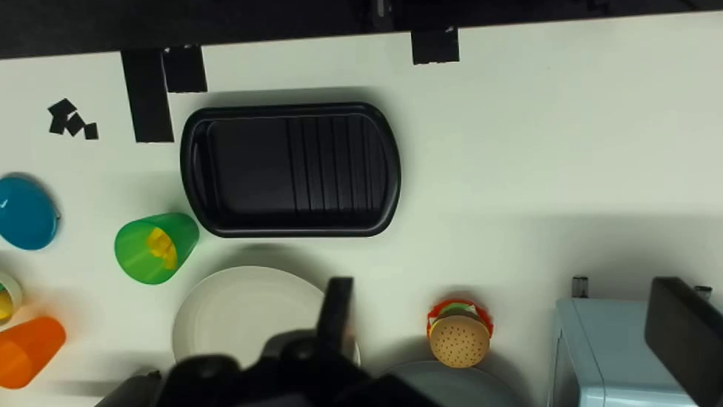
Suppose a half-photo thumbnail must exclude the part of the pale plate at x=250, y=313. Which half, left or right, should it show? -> right
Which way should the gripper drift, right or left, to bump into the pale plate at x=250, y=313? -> left
